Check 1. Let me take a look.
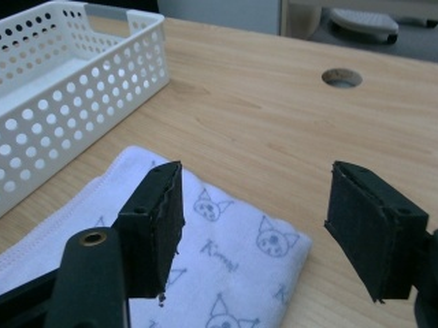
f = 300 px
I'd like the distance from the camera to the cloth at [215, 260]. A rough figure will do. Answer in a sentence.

Its depth is about 0.19m.

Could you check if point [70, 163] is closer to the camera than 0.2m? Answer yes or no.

No

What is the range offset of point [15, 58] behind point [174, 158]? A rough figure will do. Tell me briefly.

0.11m.

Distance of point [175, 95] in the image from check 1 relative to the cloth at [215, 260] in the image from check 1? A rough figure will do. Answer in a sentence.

That's roughly 0.25m.

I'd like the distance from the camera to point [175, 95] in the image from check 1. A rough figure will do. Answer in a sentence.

The depth is 0.38m.

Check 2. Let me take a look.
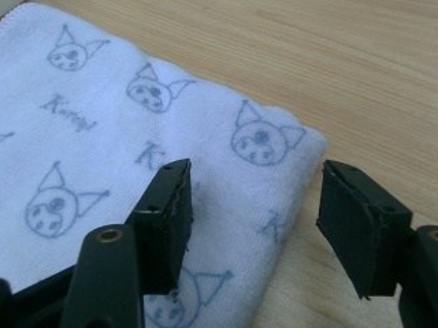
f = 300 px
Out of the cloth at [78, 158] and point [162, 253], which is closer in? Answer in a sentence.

Pretty sure it's point [162, 253].

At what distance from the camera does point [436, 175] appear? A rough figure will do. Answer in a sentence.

I'd estimate 0.12m.

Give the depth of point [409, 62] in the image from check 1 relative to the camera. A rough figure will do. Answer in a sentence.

It's 0.38m away.

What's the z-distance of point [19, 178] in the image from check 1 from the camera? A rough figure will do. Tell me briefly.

Roughly 0.26m.

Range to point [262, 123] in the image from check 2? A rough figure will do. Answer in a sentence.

That's 0.11m.

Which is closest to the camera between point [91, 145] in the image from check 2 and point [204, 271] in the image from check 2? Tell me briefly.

Going with point [204, 271] in the image from check 2.

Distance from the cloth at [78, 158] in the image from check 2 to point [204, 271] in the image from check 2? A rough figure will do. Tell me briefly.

About 0.06m.

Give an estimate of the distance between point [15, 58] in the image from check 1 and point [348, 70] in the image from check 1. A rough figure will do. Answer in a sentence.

The distance is about 0.44m.

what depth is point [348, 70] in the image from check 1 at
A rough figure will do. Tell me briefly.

Estimated at 0.38m.

